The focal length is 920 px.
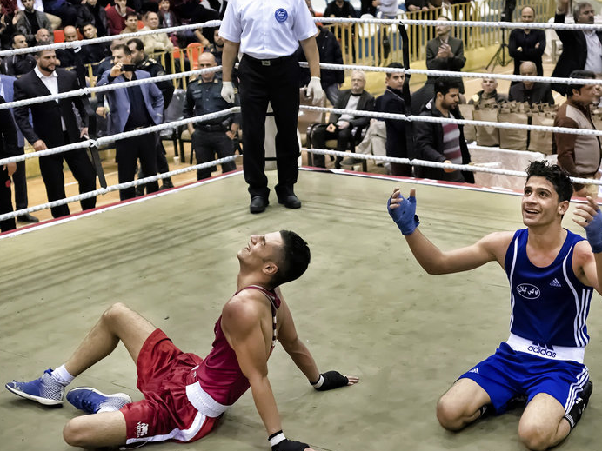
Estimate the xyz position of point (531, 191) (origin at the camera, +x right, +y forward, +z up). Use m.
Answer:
(0.78, 3.12, 0.11)

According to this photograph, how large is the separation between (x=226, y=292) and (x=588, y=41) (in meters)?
6.96

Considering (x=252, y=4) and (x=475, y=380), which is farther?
(x=252, y=4)

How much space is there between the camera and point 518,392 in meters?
3.14

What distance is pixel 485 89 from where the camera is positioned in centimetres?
848

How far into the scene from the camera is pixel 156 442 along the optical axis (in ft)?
9.97

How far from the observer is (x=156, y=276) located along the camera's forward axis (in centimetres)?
461

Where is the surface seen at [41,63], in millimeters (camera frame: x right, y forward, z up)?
(-1859, 6600, 1158)

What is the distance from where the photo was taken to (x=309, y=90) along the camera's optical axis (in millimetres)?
5611

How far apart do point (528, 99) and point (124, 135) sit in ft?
12.6

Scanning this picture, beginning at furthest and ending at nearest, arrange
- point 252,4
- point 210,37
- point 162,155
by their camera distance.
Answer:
point 210,37
point 162,155
point 252,4

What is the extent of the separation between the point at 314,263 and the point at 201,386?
1670 mm

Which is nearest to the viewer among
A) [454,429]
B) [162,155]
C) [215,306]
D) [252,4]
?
[454,429]

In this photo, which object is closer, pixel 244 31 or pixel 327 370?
pixel 327 370

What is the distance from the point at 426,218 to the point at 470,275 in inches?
32.8

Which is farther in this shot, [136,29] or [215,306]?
[136,29]

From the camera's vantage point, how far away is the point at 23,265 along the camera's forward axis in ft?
15.8

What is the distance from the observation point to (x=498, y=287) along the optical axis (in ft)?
13.9

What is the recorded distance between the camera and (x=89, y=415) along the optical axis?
2.96 meters

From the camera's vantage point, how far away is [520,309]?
3187 millimetres

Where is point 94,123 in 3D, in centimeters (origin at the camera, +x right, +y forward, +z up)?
(-170, 759, 84)

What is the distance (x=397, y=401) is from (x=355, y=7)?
13.5 meters

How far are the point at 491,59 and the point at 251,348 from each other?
42.3ft
